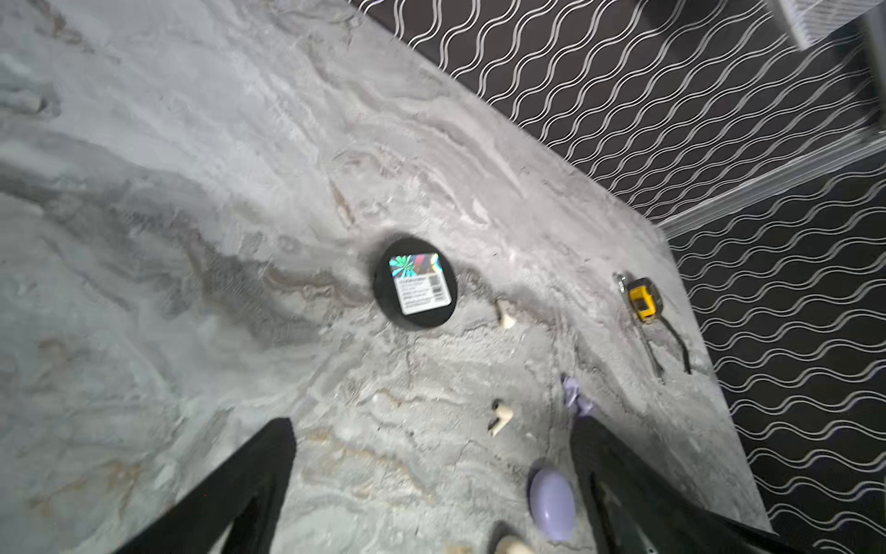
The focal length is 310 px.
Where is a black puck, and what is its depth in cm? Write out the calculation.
Position in the image: (413, 280)
Opposite edges: (409, 237), (420, 329)
Size in pixels = √((420 − 409)² + (329 − 237)²) = 93 px
Physical size ≈ 8.1 cm
Distance = focal length × physical size / size in pixels = 310 × 8.1 / 93 = 27.0 cm
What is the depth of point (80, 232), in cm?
18.3
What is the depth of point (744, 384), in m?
0.653
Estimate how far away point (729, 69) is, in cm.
52.7
